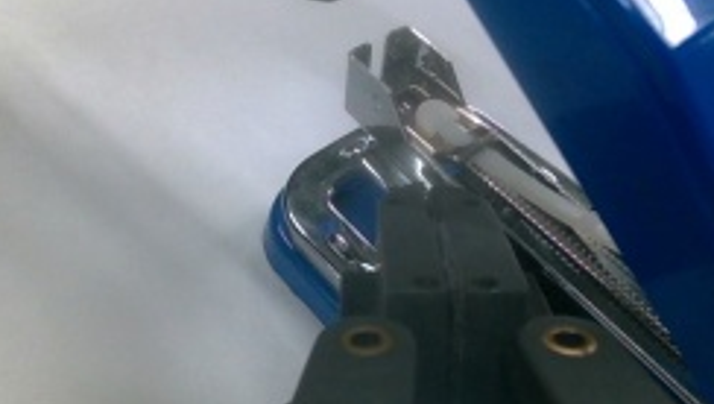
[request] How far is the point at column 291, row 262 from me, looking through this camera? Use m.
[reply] It's roughly 0.127 m from the lens.
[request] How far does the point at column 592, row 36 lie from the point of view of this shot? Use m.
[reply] It's roughly 0.068 m from the lens.
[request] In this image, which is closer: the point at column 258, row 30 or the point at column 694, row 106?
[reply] It's the point at column 694, row 106.
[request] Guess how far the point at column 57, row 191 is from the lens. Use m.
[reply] Estimated at 0.145 m.
